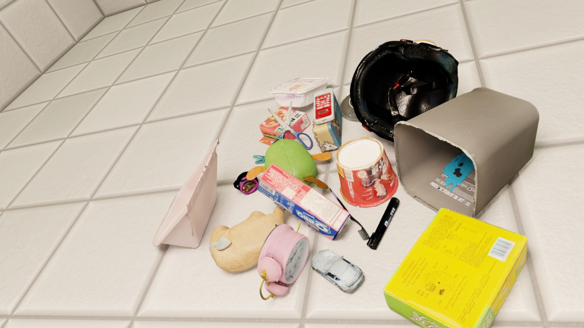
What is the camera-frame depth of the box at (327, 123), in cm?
115.7
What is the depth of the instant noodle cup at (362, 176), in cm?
95.0
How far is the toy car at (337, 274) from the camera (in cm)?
82.8
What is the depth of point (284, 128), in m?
1.22
